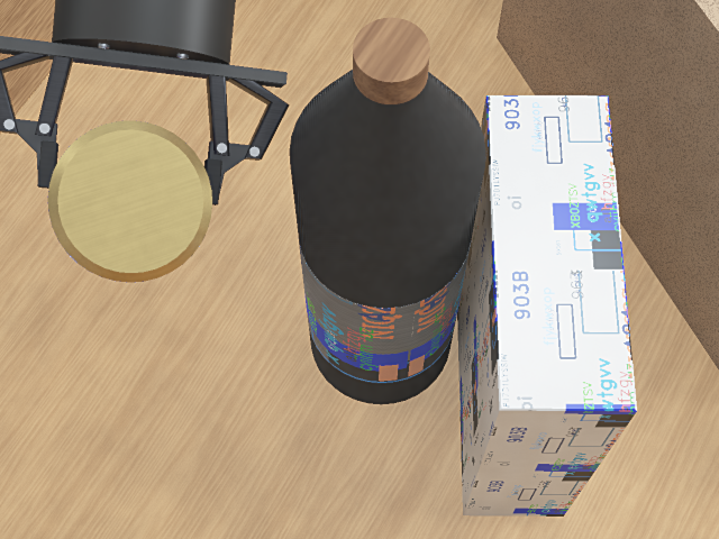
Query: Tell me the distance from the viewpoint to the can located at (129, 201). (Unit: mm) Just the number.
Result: 480
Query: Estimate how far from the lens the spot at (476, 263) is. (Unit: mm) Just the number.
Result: 617
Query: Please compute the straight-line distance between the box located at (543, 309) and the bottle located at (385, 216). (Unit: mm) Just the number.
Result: 84
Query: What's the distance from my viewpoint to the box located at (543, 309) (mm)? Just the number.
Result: 527
